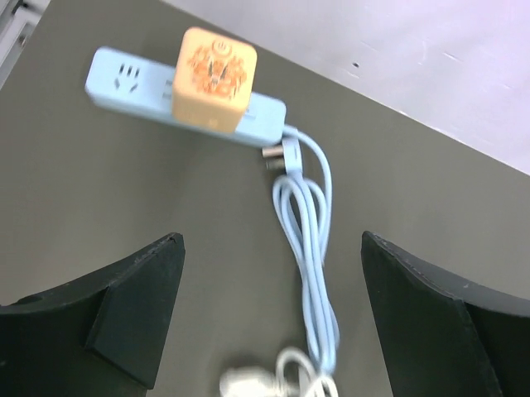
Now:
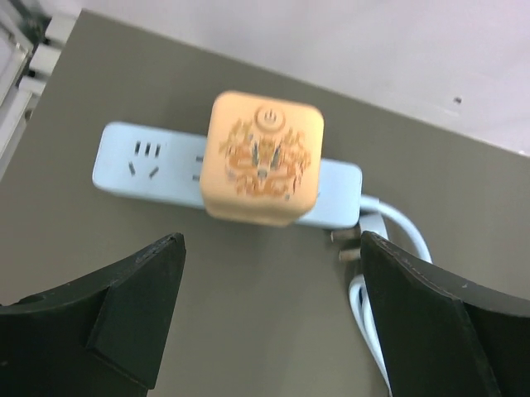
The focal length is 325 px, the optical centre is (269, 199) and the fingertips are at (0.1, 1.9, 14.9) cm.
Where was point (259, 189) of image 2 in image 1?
[212, 90]
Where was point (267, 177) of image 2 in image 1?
[218, 84]
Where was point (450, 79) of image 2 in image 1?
[349, 48]
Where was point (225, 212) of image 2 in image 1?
[186, 111]
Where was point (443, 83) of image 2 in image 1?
[346, 52]
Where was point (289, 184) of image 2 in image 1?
[231, 89]
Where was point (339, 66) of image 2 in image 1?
[274, 29]
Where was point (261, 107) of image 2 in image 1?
[216, 40]
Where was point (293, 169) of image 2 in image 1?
[235, 81]
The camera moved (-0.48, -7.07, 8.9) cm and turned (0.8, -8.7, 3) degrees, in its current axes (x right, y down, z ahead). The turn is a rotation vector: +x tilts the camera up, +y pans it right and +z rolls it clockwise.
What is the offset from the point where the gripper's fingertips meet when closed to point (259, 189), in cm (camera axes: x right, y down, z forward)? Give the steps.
Match in image 1: (212, 90)
Lens distortion: small
Corrected for the turn = (212, 90) rotated by (-0.8, 8.7, -3) degrees = (257, 99)
Parallax in y = 99 − 189 = -90 px
Pixels from centre = 99 − 199 = -100 px
Depth = (focal length × move down − pixels from centre × move ahead) ÷ parallax = (325 × (-7.07) − (-100) × 8.9) ÷ (-90) = (-2297.75 − (-890)) ÷ (-90) = -1407.75 ÷ (-90) = 15.6 cm
Right of the camera = (x − centre x) × depth ÷ focal length = (259 − 269) × 15.6 ÷ 325 = -0.5 cm
Down from the camera = (y − centre y) × depth ÷ focal length = (189 − 199) × 15.6 ÷ 325 = -0.5 cm
From the fingertips = (right, down, depth) − fingertips = (-0.5, -0.5, 15.6) − (0.1, 1.9, 14.9) = (-0.6, -2.4, 0.7) cm
Between the fingers? no
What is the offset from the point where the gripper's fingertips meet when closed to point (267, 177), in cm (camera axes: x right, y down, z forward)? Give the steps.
Match in image 1: (218, 84)
Lens distortion: small
Corrected for the turn = (218, 84) rotated by (-0.8, 8.7, -3) degrees = (262, 92)
Parallax in y = 92 − 177 = -85 px
Pixels from centre = 92 − 199 = -107 px
Depth = (focal length × move down − pixels from centre × move ahead) ÷ parallax = (325 × (-7.07) − (-107) × 8.9) ÷ (-85) = (-2297.75 − (-952.3)) ÷ (-85) = -1345.45 ÷ (-85) = 15.8 cm
Right of the camera = (x − centre x) × depth ÷ focal length = (267 − 269) × 15.8 ÷ 325 = -0.1 cm
Down from the camera = (y − centre y) × depth ÷ focal length = (177 − 199) × 15.8 ÷ 325 = -1.1 cm
From the fingertips = (right, down, depth) − fingertips = (-0.1, -1.1, 15.8) − (0.1, 1.9, 14.9) = (-0.2, -3.0, 0.9) cm
Between the fingers? no
